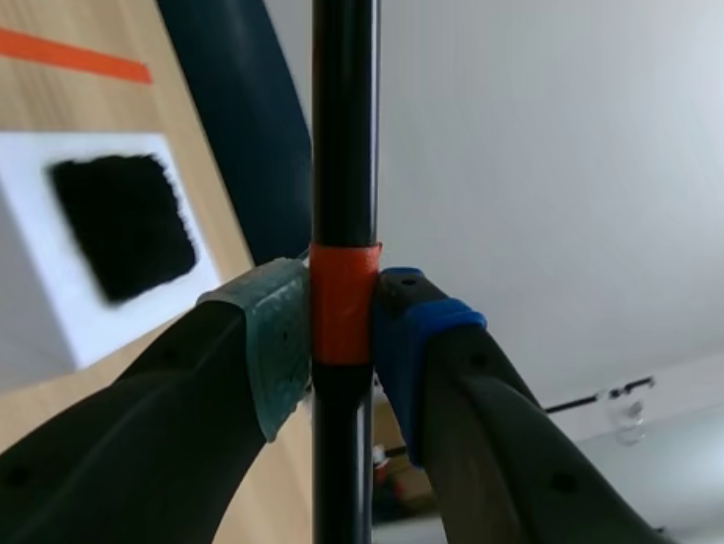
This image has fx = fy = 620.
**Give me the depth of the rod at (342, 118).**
Approximately 113 millimetres

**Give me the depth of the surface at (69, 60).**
Approximately 469 millimetres

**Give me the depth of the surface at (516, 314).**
Approximately 1976 millimetres

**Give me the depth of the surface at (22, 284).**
Approximately 276 millimetres

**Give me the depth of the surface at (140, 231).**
Approximately 340 millimetres

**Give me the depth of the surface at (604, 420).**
Approximately 2332 millimetres

